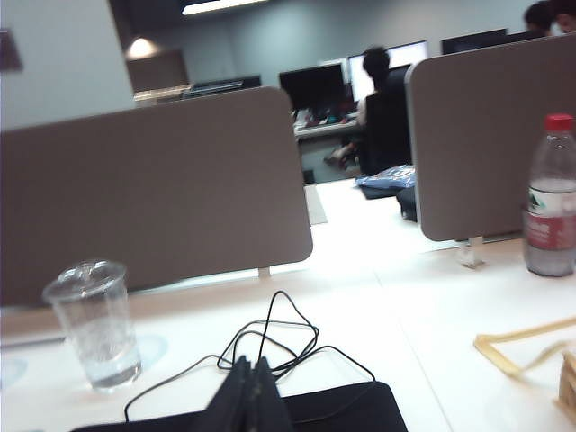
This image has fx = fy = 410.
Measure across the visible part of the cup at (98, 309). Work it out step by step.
True size ≈ 16.3 cm
Opposite edges: (75, 267), (136, 377)
Size in pixels = √((136 - 75)² + (377 - 267)²) = 126 px
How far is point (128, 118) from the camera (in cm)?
67.5
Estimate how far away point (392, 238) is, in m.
0.881
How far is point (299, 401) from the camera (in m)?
0.448
